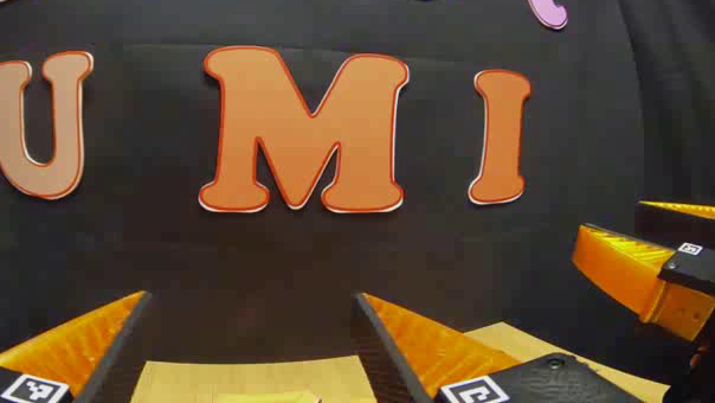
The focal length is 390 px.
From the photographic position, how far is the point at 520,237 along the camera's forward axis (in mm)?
868

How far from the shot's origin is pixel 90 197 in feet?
1.894

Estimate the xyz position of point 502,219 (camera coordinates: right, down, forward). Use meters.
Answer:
(0.339, 0.060, 0.840)

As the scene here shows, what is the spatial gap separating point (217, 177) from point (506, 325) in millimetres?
817

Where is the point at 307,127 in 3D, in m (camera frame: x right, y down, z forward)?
(-0.088, -0.149, 0.659)

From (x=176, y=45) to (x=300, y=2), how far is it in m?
0.259

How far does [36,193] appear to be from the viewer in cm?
54.2

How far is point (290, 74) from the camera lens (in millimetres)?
642

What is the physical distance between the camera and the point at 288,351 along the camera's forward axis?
2.470 feet

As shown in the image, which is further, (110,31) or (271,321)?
(271,321)

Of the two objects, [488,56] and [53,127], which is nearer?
[53,127]

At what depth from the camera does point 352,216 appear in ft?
2.378

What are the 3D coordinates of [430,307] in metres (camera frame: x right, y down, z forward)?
(0.175, 0.274, 0.829)

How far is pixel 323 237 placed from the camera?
28.22 inches

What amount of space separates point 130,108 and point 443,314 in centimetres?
82.9

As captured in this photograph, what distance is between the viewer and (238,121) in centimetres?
62.2

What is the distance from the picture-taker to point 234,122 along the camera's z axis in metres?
0.621

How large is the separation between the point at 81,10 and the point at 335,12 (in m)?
0.523

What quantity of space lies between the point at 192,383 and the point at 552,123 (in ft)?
3.338

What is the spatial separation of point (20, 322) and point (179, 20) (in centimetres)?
84.2

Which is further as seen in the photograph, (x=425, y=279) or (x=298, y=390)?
(x=425, y=279)
